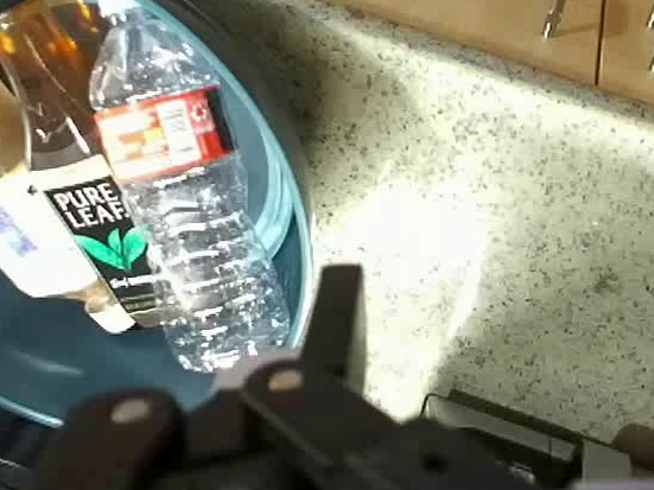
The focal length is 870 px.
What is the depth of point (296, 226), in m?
0.468
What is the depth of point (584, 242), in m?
0.557
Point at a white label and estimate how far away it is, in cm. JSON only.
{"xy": [7, 220], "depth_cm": 49.6}
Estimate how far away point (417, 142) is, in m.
0.543
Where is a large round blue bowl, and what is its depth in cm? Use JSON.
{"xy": [13, 344], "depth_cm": 56.8}
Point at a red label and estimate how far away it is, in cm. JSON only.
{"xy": [166, 137], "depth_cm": 42.7}
